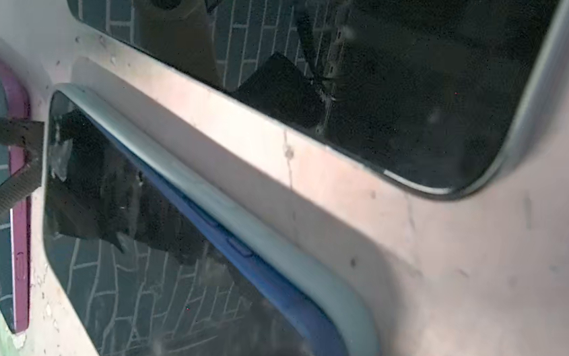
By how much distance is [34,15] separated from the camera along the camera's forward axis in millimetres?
199

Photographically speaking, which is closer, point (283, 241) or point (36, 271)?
point (283, 241)

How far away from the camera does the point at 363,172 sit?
90 mm

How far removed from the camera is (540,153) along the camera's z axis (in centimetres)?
6.9

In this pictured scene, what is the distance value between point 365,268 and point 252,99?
0.042m

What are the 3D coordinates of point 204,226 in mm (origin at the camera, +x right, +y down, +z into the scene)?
(-19, 11, 106)

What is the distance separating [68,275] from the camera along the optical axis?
17.1 centimetres

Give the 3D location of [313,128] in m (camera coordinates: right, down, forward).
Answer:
(0.006, -0.009, 0.091)

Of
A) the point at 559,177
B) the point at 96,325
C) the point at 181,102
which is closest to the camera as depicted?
the point at 559,177

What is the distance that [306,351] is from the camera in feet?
0.286

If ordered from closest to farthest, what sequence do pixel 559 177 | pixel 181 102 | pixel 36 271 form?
pixel 559 177
pixel 181 102
pixel 36 271

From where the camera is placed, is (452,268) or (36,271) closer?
(452,268)

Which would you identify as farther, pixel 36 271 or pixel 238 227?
pixel 36 271

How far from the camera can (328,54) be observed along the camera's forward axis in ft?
0.285

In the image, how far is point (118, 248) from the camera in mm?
139

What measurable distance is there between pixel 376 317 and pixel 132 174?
75mm

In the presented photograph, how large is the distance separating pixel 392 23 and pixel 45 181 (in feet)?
0.499

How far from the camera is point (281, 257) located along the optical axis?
0.100 meters

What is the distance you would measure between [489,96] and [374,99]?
0.019 m

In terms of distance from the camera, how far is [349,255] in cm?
9.6

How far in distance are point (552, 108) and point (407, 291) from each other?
3.9 centimetres

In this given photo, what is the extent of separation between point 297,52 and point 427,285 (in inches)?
1.90

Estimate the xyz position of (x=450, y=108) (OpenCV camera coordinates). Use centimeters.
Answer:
(2.6, -1.0, 7.2)
